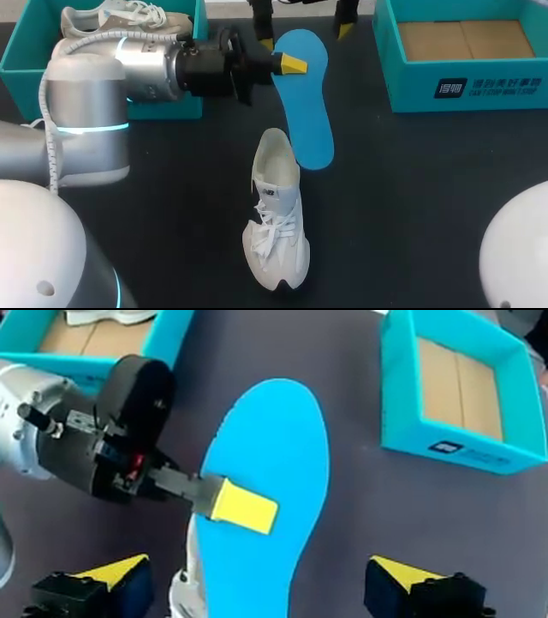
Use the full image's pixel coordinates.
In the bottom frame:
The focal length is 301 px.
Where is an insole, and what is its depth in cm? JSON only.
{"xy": [254, 594], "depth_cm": 18.9}
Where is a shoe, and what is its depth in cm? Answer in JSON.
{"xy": [186, 607], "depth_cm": 30.7}
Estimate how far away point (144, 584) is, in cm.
9.8
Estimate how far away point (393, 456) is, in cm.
52.4
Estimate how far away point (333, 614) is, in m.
0.446
